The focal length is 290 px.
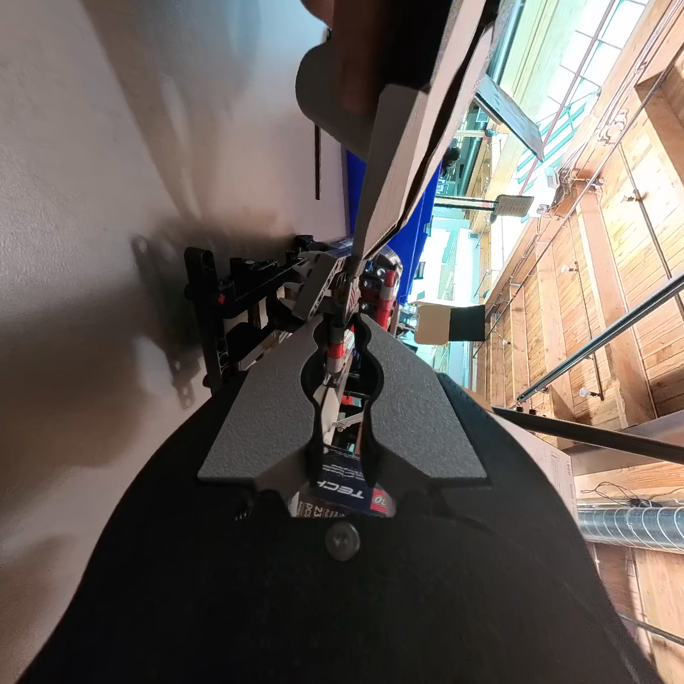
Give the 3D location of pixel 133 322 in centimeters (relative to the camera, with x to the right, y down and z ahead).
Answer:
(-8.1, -0.7, 11.2)

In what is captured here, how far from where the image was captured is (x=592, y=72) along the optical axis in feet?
14.211

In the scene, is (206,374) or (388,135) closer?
(388,135)

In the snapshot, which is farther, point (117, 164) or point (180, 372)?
point (180, 372)

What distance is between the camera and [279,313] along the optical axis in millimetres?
158

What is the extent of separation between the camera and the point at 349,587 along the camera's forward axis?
44 mm

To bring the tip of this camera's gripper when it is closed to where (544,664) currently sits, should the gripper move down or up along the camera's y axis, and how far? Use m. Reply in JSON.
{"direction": "down", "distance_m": 0.057}

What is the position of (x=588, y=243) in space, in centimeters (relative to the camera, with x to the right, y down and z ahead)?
(358.8, -142.7, 417.3)

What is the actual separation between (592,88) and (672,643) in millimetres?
6661

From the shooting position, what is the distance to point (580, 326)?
14.491 feet

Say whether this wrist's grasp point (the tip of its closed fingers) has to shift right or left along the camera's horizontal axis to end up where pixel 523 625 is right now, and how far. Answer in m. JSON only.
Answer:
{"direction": "right", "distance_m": 0.026}

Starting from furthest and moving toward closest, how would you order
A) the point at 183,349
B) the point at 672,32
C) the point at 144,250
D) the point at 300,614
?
1. the point at 672,32
2. the point at 183,349
3. the point at 144,250
4. the point at 300,614

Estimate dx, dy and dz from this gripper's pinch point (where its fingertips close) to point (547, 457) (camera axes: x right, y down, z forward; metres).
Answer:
(0.382, 0.230, 0.382)

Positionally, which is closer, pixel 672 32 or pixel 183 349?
pixel 183 349

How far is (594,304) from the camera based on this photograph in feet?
13.745

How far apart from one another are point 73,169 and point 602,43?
7.044 metres

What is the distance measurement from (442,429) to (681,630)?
3858mm

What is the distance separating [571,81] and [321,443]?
23.378ft

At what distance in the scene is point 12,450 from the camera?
0.269ft

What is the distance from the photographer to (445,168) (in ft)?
15.183

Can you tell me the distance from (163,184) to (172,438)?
0.101m

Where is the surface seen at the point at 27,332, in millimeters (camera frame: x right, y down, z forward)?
(-88, -3, 81)

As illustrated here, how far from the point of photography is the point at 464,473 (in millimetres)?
64

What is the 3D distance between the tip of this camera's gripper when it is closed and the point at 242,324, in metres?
0.055

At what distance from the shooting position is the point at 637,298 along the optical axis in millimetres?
3448

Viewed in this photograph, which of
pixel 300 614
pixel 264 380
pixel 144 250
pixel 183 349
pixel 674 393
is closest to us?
pixel 300 614
